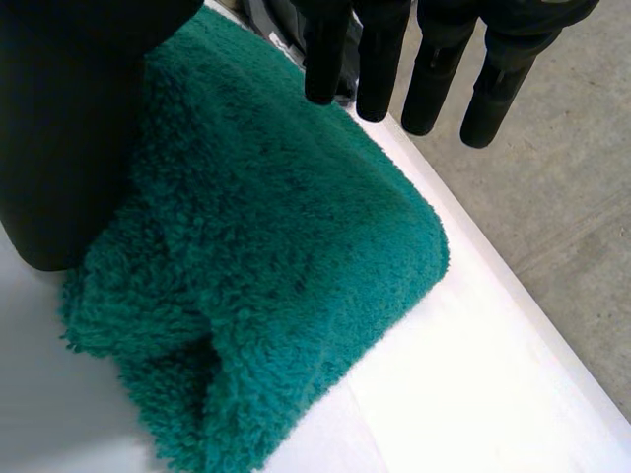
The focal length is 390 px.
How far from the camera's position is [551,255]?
1.915ft

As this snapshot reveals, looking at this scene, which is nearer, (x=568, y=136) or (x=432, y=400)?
(x=432, y=400)

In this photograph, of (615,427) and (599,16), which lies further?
(599,16)

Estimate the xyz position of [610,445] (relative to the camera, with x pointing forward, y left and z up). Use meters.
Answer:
(0.349, -0.271, -0.193)

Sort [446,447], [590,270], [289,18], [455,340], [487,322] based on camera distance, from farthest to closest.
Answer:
[590,270]
[289,18]
[487,322]
[455,340]
[446,447]

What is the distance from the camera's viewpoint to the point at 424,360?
7.96 inches

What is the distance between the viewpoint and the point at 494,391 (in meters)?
0.238

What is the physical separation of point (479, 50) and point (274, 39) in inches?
19.03

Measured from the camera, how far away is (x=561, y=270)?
57.3 centimetres

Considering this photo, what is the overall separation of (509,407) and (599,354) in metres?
0.400

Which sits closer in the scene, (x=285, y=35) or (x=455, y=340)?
(x=455, y=340)

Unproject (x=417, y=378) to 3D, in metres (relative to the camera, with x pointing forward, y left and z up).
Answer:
(0.186, -0.051, -0.070)

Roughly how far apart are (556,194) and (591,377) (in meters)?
0.265

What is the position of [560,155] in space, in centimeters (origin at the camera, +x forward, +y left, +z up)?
(59.7, -38.5, 12.1)

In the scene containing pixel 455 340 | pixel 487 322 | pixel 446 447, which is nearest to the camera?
pixel 446 447

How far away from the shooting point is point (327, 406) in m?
0.134

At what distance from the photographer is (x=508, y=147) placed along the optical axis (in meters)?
0.650

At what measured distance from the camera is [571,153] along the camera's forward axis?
1.930 ft

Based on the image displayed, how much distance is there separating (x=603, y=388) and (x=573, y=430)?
295 mm

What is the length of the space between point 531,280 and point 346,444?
1.874ft

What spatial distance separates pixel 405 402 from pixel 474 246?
0.385m

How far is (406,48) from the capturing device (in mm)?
810

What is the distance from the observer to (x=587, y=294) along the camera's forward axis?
1.798 ft
